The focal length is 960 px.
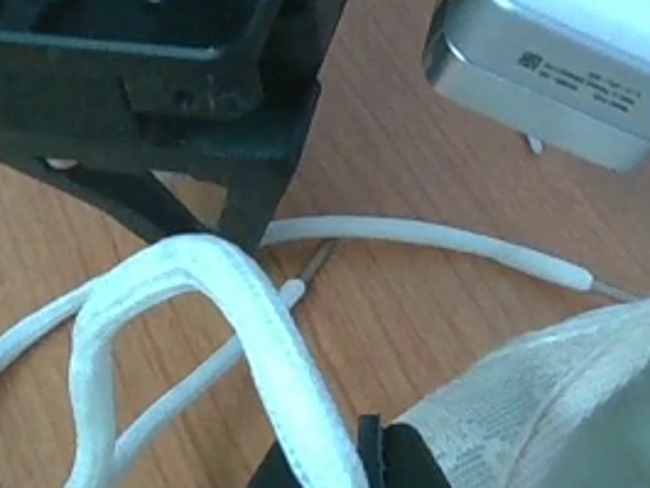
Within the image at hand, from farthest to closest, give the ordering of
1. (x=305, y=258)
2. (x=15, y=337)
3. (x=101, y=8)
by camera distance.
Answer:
(x=305, y=258), (x=15, y=337), (x=101, y=8)

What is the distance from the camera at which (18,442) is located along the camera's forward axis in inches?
8.12

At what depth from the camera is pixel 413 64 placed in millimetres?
275

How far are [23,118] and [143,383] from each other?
3.18 inches

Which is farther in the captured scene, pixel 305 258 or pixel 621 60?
pixel 305 258

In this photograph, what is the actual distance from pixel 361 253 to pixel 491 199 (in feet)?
0.13

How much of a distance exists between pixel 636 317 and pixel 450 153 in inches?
4.42

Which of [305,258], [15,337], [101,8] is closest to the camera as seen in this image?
[101,8]

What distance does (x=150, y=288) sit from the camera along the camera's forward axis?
0.364 feet

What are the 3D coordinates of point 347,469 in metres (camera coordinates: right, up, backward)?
(0.002, -0.018, -0.080)

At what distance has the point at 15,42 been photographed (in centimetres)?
13.4

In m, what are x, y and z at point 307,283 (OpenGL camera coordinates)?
(-0.004, -0.009, -0.233)

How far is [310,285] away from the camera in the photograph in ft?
0.77

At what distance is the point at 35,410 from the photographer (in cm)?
21.0

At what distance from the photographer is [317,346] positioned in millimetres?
225

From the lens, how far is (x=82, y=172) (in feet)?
0.60

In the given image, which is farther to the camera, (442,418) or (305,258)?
(305,258)

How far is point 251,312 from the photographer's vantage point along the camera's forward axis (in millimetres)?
91

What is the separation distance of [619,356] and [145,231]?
10.4 centimetres

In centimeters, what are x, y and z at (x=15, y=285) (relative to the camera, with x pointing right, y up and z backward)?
(-7.1, -0.9, -22.5)

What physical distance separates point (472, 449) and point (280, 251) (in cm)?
10.3

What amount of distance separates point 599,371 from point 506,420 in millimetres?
16
